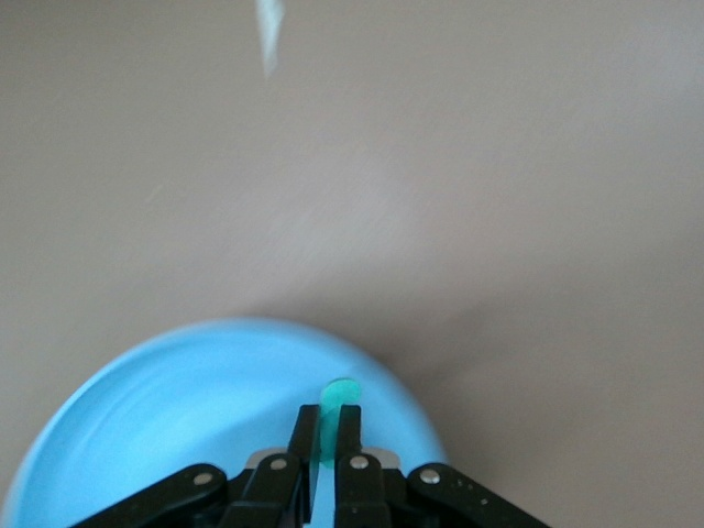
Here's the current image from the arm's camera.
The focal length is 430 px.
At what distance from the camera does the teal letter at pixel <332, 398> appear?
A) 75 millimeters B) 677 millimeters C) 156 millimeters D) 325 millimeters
C
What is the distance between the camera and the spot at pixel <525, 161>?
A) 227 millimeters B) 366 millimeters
A
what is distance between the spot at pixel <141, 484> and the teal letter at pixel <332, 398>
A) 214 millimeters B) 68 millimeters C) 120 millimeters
C
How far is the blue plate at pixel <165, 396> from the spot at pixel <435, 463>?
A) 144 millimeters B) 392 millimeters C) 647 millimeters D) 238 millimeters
A
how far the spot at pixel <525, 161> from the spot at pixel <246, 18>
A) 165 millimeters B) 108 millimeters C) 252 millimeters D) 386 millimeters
A
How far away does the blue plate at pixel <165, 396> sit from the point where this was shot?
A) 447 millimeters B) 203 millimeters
B
